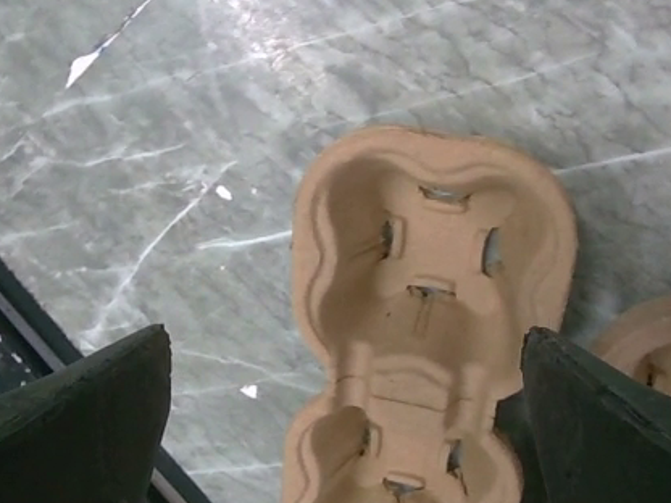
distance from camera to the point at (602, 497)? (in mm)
95 millimeters.
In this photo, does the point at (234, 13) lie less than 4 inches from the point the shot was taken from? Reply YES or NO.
NO
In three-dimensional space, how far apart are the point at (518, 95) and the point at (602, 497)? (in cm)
Straight line: 18.8 centimeters.
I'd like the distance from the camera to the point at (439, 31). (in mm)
Looks like 252 millimeters.
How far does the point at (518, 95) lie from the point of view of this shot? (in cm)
25.1 centimeters from the camera.
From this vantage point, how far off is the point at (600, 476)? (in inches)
3.8 inches, roughly.
